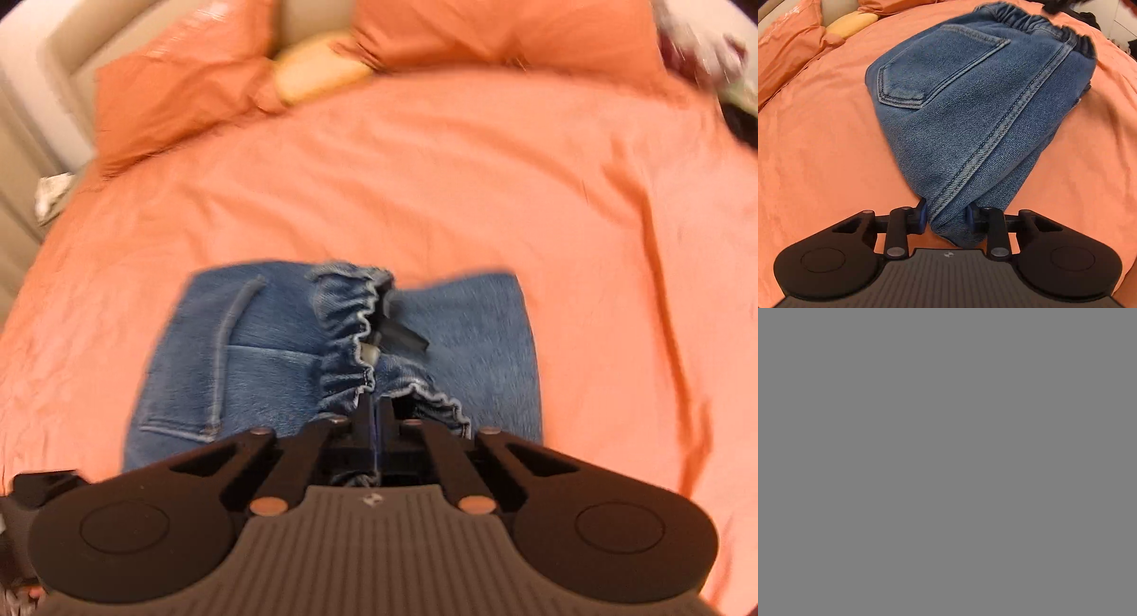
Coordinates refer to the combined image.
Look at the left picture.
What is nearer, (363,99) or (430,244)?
(430,244)

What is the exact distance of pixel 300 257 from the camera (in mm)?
400

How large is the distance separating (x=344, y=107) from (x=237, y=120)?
0.249 m

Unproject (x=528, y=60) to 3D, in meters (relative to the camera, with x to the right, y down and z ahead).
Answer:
(0.272, -0.481, 0.485)

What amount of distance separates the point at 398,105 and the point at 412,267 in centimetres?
33.2

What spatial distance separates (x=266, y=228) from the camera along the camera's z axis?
1.439 feet

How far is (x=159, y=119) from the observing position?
0.606 m

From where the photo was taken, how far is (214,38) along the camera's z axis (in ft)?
1.663

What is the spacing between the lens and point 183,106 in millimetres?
583

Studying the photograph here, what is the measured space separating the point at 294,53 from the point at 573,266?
2.340ft

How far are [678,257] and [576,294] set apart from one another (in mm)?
150

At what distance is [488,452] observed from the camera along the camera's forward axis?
0.258 ft

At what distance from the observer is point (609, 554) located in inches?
1.51

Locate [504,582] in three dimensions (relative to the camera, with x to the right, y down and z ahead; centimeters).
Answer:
(1.7, 3.7, 3.7)

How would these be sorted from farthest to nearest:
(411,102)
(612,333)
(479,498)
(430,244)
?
1. (411,102)
2. (430,244)
3. (612,333)
4. (479,498)

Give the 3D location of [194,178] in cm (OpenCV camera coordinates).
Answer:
(-35.7, -26.6, 56.0)

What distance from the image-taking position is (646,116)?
0.397 m

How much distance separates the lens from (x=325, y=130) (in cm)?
51.5

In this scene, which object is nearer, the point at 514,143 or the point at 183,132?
the point at 514,143

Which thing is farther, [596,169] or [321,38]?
[321,38]

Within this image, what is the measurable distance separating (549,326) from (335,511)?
11.36 inches

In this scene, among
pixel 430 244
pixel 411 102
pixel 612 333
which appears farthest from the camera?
pixel 411 102

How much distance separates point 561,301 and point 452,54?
1.691 ft
